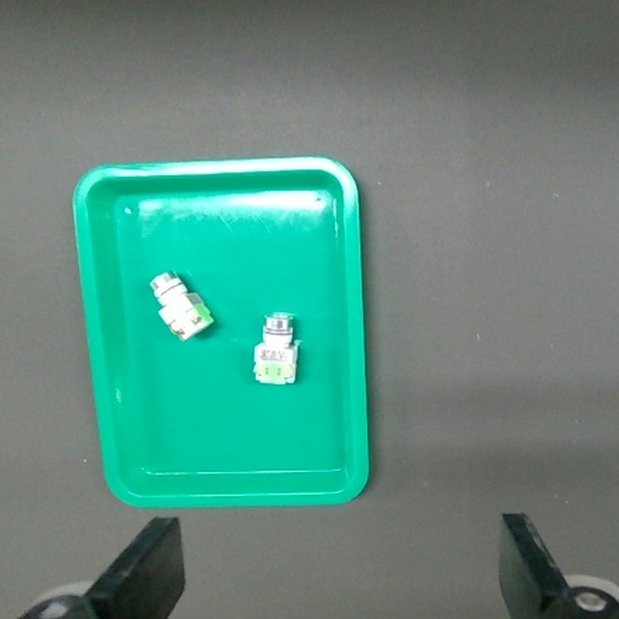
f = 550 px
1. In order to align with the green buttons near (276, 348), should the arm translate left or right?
Left.
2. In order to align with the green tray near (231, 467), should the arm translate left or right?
Left.
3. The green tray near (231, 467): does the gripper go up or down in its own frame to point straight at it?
Down.
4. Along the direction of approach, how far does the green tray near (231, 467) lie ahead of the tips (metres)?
Roughly 0.395 m.
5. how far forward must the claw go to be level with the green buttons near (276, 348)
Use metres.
Roughly 0.359 m.
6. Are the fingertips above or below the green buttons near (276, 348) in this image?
Below.
